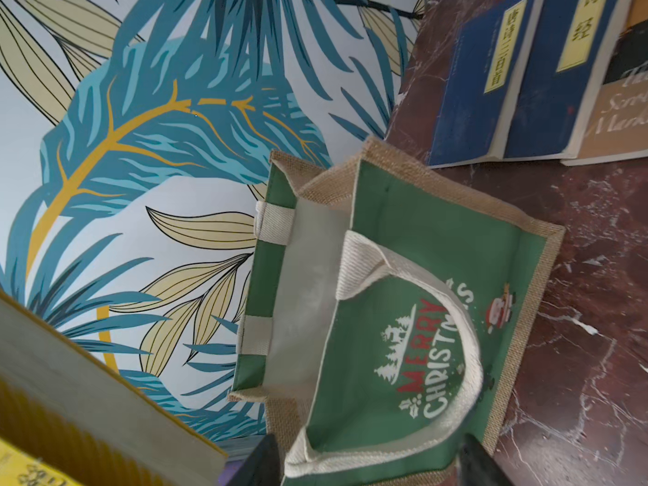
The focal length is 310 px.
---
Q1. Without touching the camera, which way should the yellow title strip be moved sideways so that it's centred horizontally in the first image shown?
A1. left

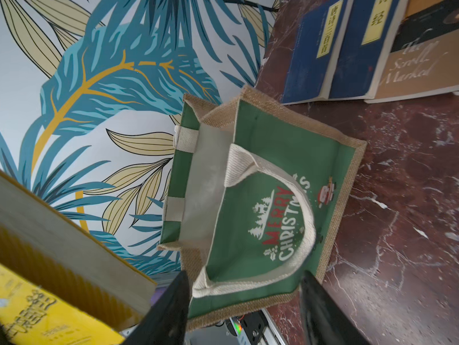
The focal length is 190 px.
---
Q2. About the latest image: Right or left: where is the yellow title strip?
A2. right

